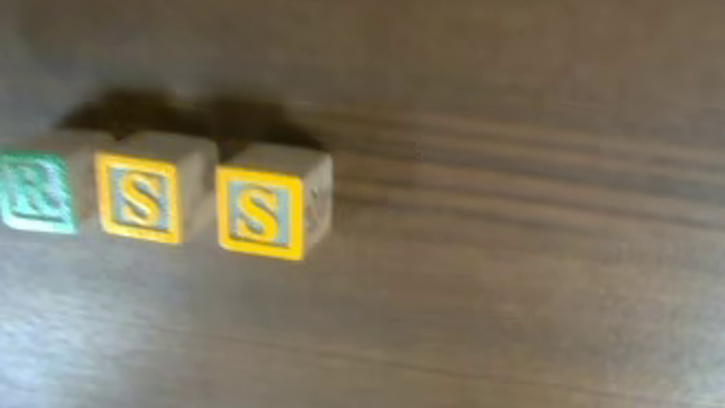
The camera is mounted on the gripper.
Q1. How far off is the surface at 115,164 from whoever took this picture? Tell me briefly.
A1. Roughly 10.1 inches from the viewpoint.

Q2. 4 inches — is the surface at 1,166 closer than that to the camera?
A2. No

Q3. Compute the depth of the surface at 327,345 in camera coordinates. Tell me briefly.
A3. Its depth is about 11.7 inches.

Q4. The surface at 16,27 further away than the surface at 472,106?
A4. Yes

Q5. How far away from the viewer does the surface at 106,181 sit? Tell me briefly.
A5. Roughly 10.3 inches.

